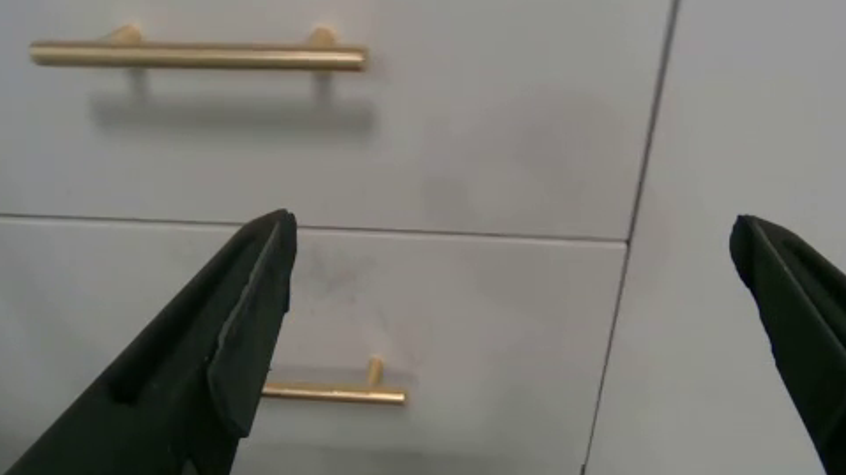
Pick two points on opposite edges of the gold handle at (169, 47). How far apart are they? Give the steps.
Physical size ≈ 14.4 cm
Opposite edges: (30, 45), (366, 51)
Apparent size = √((366 − 30)² + (51 − 45)²) = 336 px
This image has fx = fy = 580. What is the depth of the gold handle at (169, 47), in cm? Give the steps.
Depth = focal length × physical size / apparent size = 580 × 14.4 / 336 = 24.9 cm
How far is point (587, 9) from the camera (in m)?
0.254
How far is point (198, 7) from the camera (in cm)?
25.9
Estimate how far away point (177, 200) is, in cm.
32.9
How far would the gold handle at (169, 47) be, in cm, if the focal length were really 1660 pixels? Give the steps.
Depth = focal length × physical size / apparent size = 1660 × 14.4 / 336 = 71.1 cm
